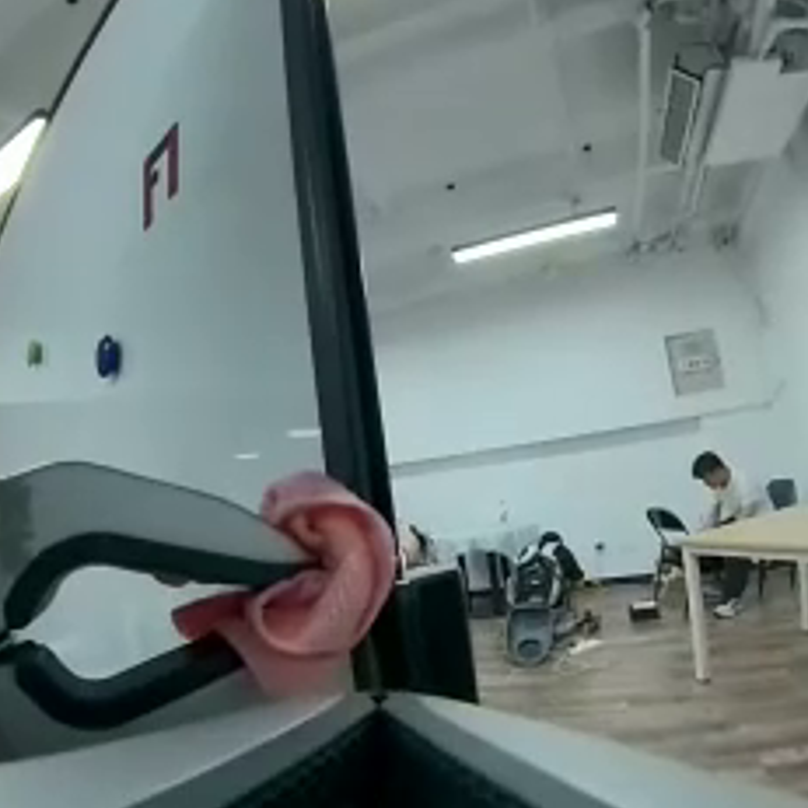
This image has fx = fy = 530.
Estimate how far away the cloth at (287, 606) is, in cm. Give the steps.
Real span ~ 5.7 cm
Opposite edges: (245, 664), (366, 501)
Span in the image = sqrt((366 - 245)**2 + (664 - 501)**2) = 203 px
Depth = focal length * real span / span in the image = 530 * 5.7 / 203 = 14.9 cm
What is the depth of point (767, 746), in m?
1.614
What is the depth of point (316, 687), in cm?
13.8
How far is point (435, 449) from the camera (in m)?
5.461
